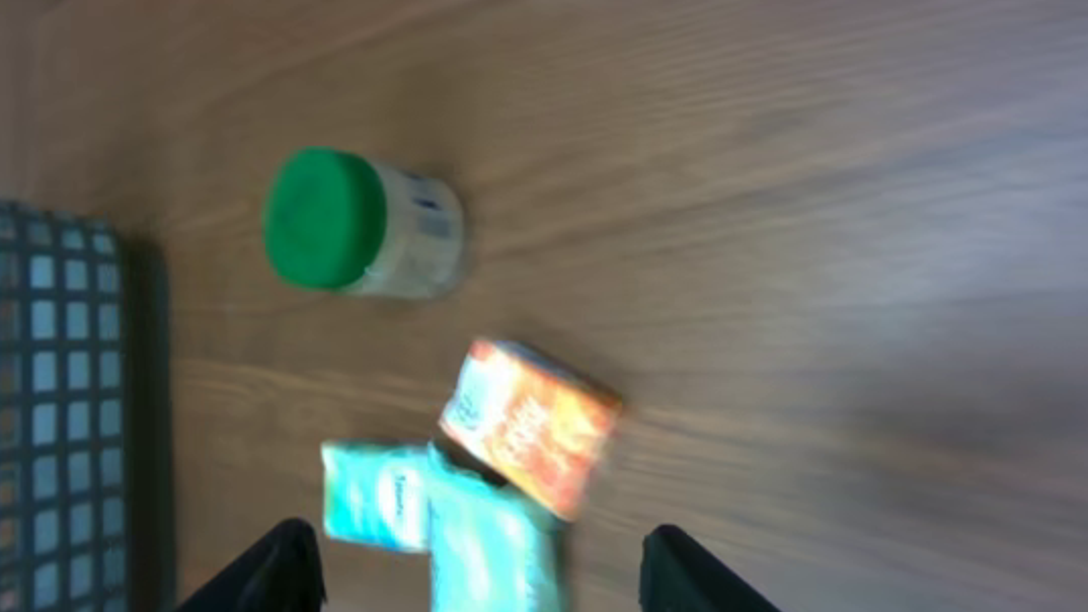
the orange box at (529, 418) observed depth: 11.5 in.
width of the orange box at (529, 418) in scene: 3.0 in.
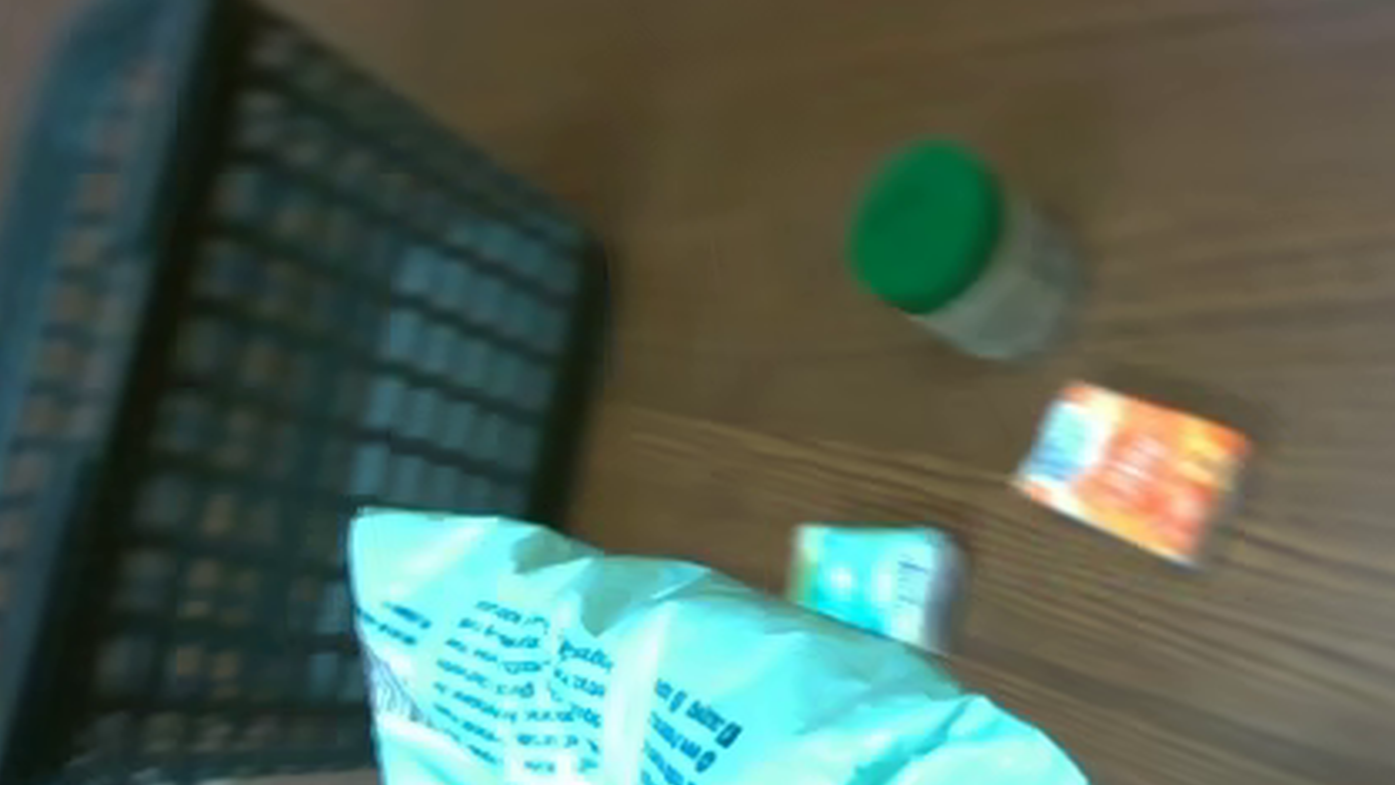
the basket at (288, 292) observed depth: 20.0 in.
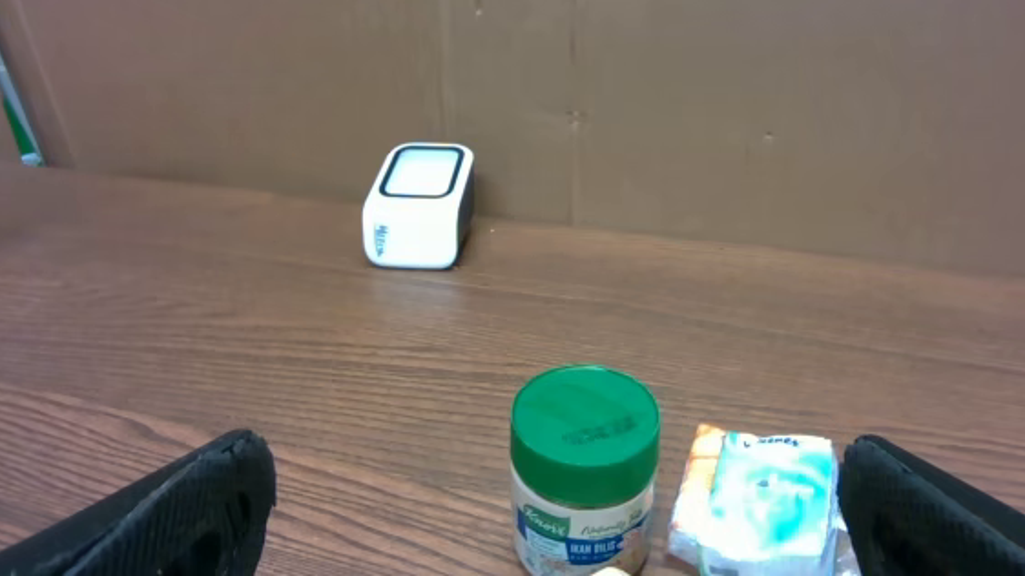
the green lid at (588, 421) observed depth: 10.0 in.
